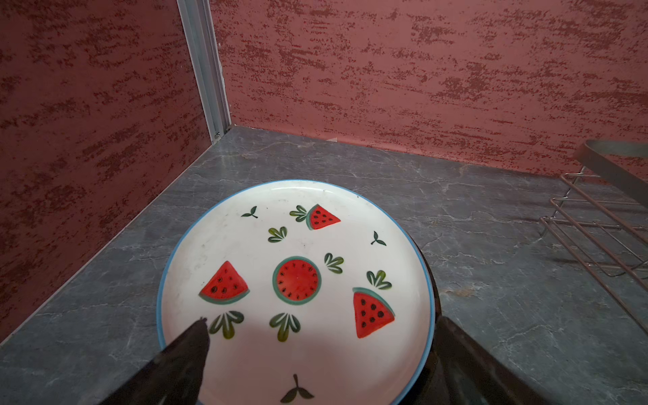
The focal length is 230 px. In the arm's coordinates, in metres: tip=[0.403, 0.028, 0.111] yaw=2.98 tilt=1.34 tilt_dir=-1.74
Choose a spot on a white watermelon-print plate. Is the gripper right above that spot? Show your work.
White watermelon-print plate: at (300, 272)
Going straight down, the gripper lands at: (311, 384)
Error right in the picture ~ -0.011 m
Error up in the picture ~ 0.073 m
Picture right, in the arm's axes = (cos(yaw), sin(yaw)) = (cos(2.98), sin(2.98)) = (-0.987, 0.161)
Picture up, in the arm's axes = (-sin(yaw), cos(yaw)) = (-0.161, -0.987)
Move = error right * picture right + error up * picture up = -0.011 * (-0.987, 0.161) + 0.073 * (-0.161, -0.987) = (-0.001, -0.074) m
Goal = tip + move = (0.403, 0.028) + (-0.001, -0.074) = (0.402, -0.046) m
Length of the move = sqrt((-0.001)**2 + (-0.074)**2) = 0.074 m
Lined up (within 0.02 m)? 0.074 >= 0.02, so no
